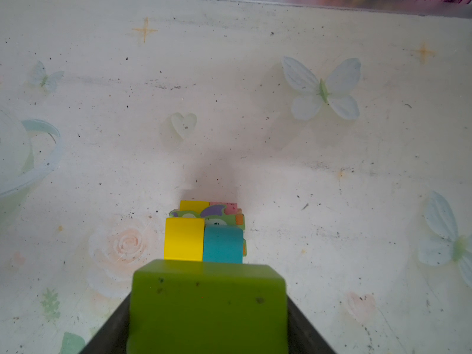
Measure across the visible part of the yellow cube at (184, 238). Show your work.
Actual size ≈ 2.9 cm
Edge pixels: (165, 237), (203, 239)
Size in pixels = √((203 − 165)² + (239 − 237)²) = 38 px
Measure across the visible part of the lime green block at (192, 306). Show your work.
Actual size ≈ 5.9 cm
Edge pixels: (130, 306), (286, 306)
Size in pixels = 286 − 130 = 156 px
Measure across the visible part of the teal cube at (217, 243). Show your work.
Actual size ≈ 3.0 cm
Edge pixels: (203, 243), (243, 245)
Size in pixels = √((243 − 203)² + (245 − 243)²) = 40 px
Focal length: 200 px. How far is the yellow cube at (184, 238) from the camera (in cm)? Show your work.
Depth = focal length × actual size / size in pixels = 200 × 2.9 / 38 = 15.3 cm
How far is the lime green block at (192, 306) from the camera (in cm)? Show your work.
Depth = focal length × actual size / size in pixels = 200 × 5.9 / 156 = 7.6 cm
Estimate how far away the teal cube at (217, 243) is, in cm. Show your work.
Depth = focal length × actual size / size in pixels = 200 × 3.0 / 40 = 15.0 cm
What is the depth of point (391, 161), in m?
0.25
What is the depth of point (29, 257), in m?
0.24
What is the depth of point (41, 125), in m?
0.26
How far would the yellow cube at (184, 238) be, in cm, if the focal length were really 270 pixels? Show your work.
Depth = focal length × actual size / size in pixels = 270 × 2.9 / 38 = 20.6 cm
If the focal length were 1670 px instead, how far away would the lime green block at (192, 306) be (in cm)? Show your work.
Depth = focal length × actual size / size in pixels = 1670 × 5.9 / 156 = 63.2 cm
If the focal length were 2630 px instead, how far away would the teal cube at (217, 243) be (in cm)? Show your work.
Depth = focal length × actual size / size in pixels = 2630 × 3.0 / 40 = 197.2 cm
